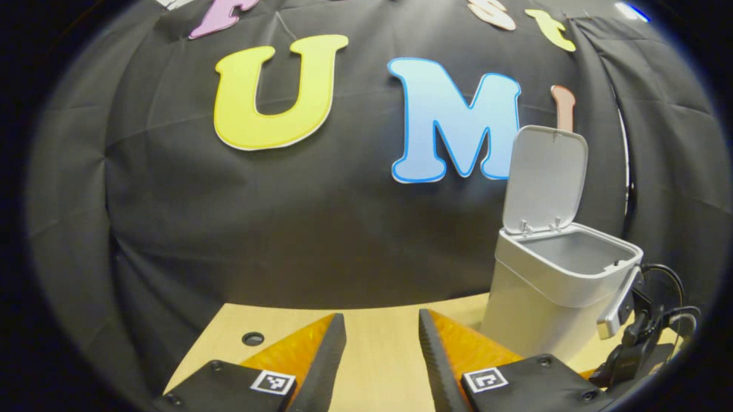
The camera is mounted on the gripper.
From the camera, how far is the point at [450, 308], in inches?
about 22.1 inches
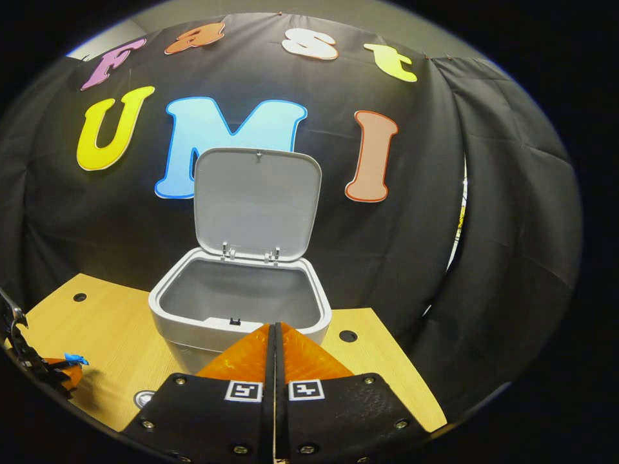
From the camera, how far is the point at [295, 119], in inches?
about 17.2 inches
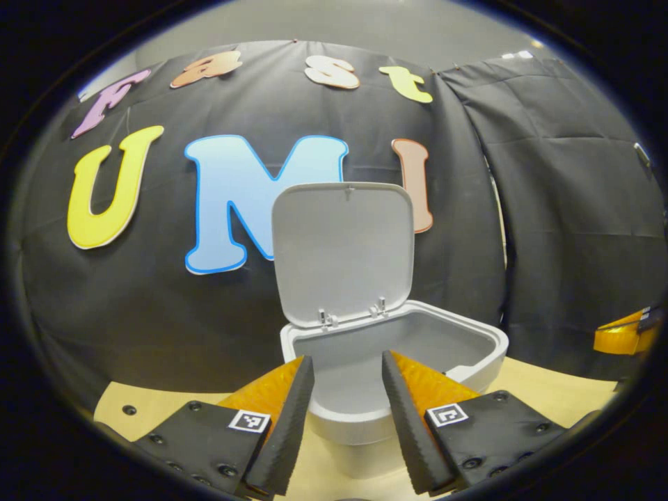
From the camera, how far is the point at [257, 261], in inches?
about 17.5 inches
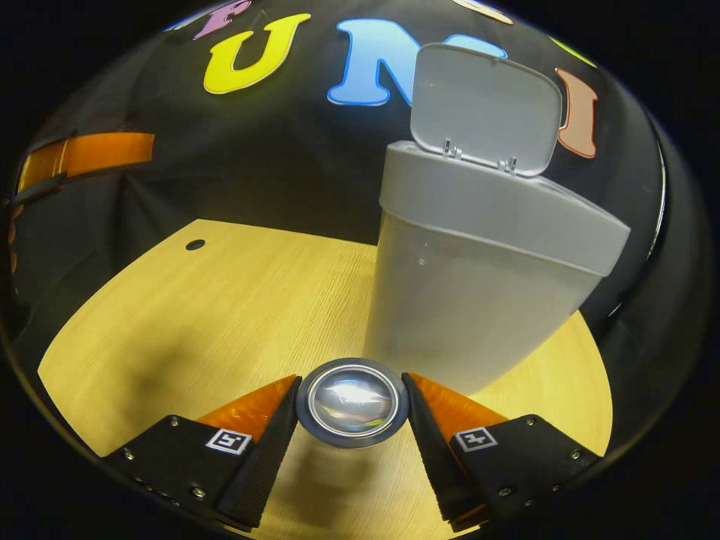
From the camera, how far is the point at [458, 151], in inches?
about 10.1 inches
